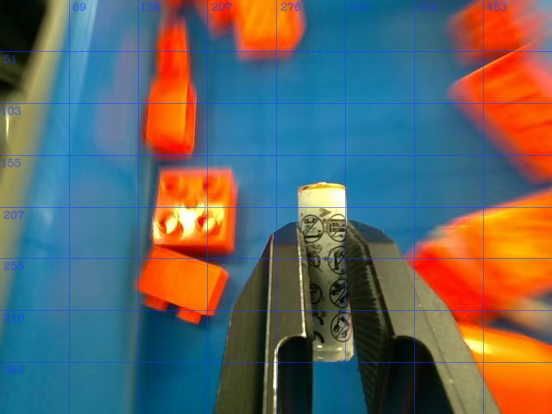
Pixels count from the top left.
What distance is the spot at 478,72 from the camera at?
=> Approx. 16.8 centimetres.
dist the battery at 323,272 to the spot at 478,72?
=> Approx. 14.4 centimetres.
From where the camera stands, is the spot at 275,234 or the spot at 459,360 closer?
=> The spot at 459,360.
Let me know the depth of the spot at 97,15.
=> Approx. 12.8 centimetres.
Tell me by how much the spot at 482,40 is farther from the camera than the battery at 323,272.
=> Approx. 8.2 centimetres.
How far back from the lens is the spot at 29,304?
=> Approx. 8.6 centimetres.
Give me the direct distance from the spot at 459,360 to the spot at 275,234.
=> Approx. 5.1 centimetres.
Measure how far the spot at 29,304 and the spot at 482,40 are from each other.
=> Approx. 22.4 centimetres.
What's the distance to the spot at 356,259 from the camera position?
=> Approx. 8.1 centimetres.
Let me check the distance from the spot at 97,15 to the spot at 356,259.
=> Approx. 13.0 centimetres.
